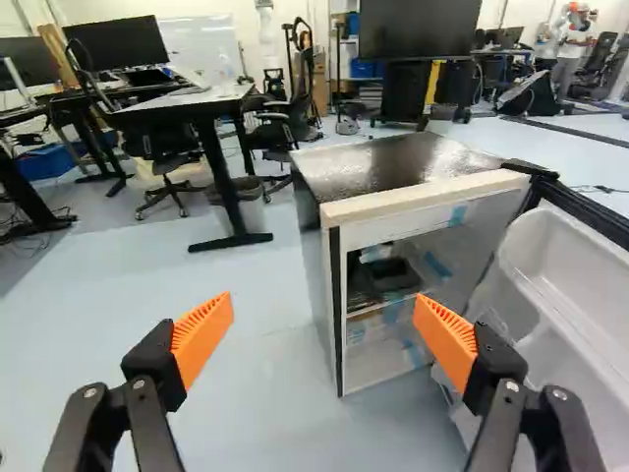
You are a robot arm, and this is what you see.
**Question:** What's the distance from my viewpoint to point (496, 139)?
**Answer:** 3.35m.

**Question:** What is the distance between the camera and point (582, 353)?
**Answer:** 0.36m.

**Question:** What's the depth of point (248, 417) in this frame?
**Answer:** 0.83m.

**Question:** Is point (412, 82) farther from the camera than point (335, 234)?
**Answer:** Yes.

